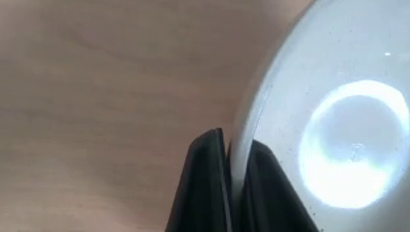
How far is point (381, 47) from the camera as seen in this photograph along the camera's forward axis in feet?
0.50

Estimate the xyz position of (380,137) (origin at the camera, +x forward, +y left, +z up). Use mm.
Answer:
(171, -69, -9)

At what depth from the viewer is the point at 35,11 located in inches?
7.02

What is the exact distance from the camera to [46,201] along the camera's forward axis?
0.16 m

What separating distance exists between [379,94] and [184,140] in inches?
3.24

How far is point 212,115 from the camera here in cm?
20.2

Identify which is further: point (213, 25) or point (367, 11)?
point (213, 25)

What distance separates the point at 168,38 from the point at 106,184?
72 mm

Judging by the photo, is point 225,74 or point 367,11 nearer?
point 367,11

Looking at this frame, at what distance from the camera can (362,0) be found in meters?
0.14

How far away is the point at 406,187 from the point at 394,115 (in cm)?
3.1

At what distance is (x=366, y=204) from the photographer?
17.3cm

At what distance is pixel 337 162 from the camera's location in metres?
0.17

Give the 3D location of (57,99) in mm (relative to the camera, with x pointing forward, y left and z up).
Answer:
(173, 59, 6)

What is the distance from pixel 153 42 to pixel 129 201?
7.1 centimetres

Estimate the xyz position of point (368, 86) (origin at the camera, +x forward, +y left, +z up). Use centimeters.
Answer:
(16.4, -6.1, 1.1)

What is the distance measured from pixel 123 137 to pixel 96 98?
2.0cm

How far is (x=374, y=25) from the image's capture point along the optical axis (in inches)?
5.73

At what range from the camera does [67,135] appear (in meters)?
0.17

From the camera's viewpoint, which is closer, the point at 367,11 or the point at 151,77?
the point at 367,11

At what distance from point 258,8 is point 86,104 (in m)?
0.10
